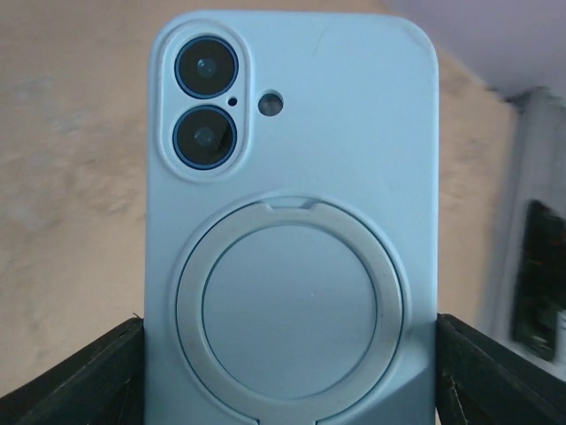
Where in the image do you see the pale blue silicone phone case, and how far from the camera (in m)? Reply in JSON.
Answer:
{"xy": [293, 176], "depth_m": 0.086}

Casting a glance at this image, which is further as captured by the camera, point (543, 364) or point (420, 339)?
point (543, 364)

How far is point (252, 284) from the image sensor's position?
85 millimetres

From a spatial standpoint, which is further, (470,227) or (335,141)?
(470,227)

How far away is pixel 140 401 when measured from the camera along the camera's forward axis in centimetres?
8.1

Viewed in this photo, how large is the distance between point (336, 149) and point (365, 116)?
0.011m

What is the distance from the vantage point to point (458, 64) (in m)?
0.491

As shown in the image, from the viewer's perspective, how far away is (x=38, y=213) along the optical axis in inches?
9.68

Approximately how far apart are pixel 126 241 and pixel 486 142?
460 millimetres

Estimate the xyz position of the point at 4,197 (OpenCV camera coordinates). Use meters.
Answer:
(-0.197, -0.012, 0.241)

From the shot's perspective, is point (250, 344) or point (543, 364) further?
point (543, 364)

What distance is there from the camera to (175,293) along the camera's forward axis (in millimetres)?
84

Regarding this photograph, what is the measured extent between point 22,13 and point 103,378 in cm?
34.0

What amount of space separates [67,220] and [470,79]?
526 mm

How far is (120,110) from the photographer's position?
289 mm

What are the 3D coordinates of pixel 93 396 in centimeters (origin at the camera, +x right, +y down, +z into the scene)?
(-3.4, 3.3, 6.1)

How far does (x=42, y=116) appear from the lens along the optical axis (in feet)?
0.867

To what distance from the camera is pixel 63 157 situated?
262 millimetres
